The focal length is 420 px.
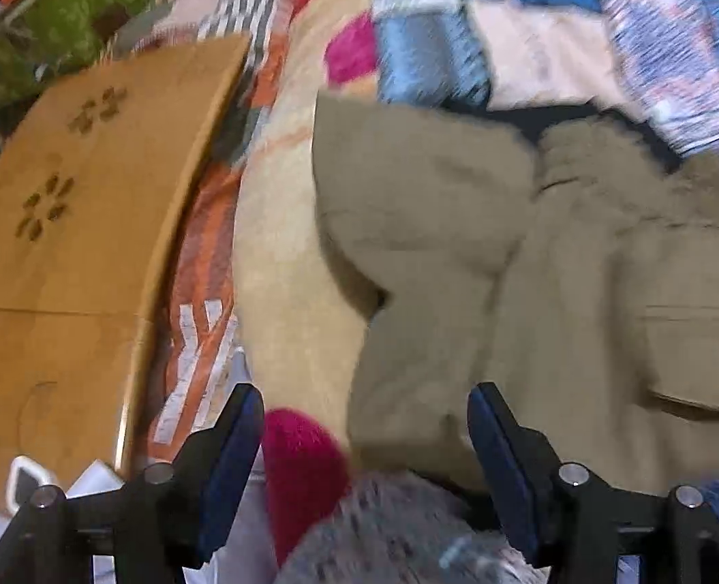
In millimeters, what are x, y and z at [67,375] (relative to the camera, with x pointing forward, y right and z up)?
(232, -199, -57)

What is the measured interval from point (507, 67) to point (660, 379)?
0.877 ft

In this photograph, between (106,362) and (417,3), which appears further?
(417,3)

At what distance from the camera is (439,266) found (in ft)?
0.567

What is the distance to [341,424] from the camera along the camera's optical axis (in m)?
0.170

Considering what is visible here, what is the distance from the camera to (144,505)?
0.211ft

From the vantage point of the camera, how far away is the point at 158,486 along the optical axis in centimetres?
7.0

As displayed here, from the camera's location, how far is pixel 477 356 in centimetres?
15.4

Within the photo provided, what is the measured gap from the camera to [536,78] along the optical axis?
0.980 ft

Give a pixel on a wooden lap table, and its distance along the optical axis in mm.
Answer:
(70,270), 271 mm

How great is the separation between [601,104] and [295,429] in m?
0.344

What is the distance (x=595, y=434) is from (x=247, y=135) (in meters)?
0.401

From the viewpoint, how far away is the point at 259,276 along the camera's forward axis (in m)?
0.219

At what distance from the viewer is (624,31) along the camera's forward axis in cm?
30.5

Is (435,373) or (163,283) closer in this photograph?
(435,373)

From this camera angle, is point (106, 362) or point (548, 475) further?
point (106, 362)

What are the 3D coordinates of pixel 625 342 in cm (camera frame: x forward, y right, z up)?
(14.4, 10.7, -2.1)

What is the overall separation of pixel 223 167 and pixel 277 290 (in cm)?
20.0
